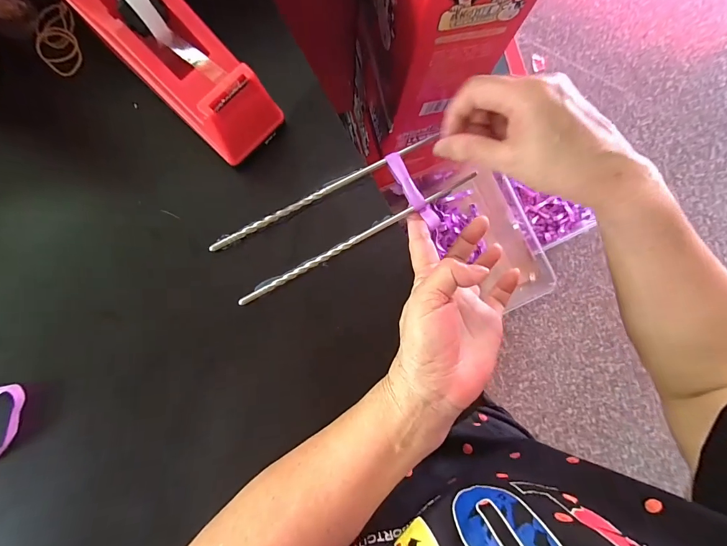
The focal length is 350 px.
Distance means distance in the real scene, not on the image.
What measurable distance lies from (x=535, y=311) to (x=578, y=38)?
97.4cm

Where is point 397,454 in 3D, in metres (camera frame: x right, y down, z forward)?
(0.022, 0.120, 0.234)

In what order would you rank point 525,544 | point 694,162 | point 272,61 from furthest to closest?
point 694,162
point 272,61
point 525,544

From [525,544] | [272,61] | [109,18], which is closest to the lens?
[525,544]

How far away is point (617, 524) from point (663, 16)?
1.774m

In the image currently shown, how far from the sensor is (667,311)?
0.263 meters

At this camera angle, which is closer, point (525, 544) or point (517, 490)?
point (525, 544)

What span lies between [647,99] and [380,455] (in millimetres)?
1548

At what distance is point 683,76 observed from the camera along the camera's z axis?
48.83 inches

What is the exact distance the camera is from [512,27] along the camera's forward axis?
33.1cm

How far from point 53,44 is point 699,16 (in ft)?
6.260

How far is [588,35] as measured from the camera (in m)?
1.242

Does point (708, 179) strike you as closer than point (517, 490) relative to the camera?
No

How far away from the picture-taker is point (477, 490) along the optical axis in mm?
251

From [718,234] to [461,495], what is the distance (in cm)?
146.7

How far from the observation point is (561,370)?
1078mm

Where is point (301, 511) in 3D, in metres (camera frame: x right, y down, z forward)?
(-0.038, 0.148, 0.220)

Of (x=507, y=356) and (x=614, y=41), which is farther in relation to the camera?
(x=614, y=41)

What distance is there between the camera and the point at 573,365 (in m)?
1.083

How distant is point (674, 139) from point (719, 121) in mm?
179

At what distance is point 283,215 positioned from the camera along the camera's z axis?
0.291 m

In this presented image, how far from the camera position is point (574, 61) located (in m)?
1.212

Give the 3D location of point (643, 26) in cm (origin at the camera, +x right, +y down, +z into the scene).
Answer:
(100.1, -88.1, 126.8)
